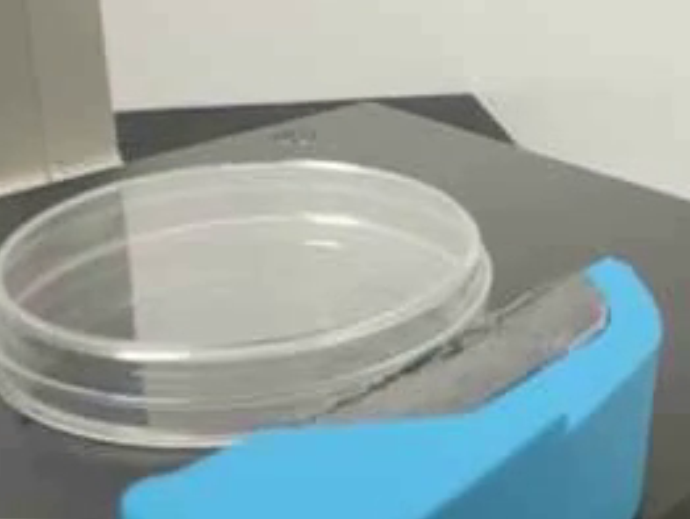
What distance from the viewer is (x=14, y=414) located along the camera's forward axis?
0.199 m

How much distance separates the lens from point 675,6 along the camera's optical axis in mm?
858

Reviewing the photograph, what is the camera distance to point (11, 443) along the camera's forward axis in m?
0.191

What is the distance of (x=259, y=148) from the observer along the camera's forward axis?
31.8 centimetres

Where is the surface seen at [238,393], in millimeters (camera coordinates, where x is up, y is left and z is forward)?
(-21, 17, 189)

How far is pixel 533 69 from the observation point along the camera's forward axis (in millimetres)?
952

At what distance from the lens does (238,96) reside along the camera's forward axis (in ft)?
3.436

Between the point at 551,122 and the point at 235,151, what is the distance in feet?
2.244

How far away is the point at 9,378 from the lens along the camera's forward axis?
0.201m

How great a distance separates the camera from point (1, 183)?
0.326m

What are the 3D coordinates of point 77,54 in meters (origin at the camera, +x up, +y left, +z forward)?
(0.058, 0.074, 0.327)

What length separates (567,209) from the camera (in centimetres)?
26.6

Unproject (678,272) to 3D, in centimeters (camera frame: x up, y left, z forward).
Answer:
(-0.3, -6.9, 23.2)

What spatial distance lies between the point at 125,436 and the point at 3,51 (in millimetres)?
161
